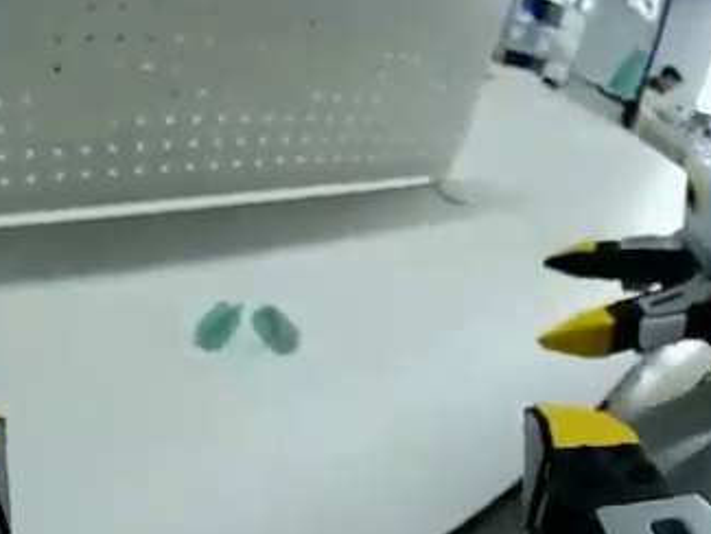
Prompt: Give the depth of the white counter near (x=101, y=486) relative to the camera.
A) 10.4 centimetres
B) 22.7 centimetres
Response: B

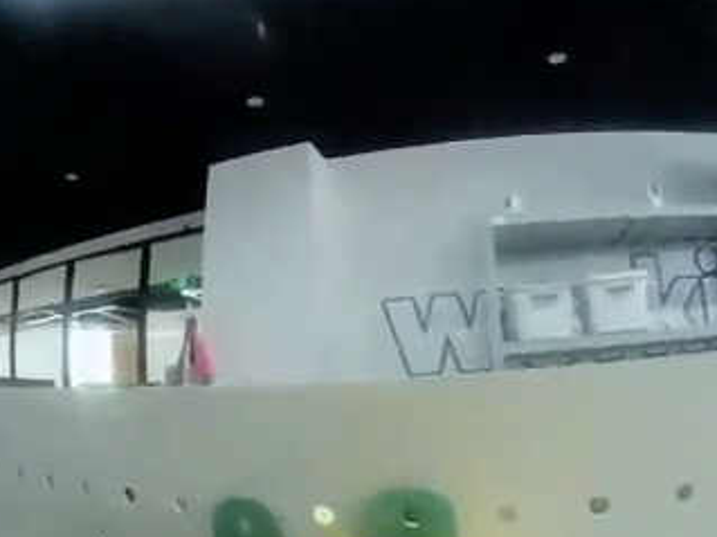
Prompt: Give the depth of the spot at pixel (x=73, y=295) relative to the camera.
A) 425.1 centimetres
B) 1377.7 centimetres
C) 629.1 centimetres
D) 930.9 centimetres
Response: A

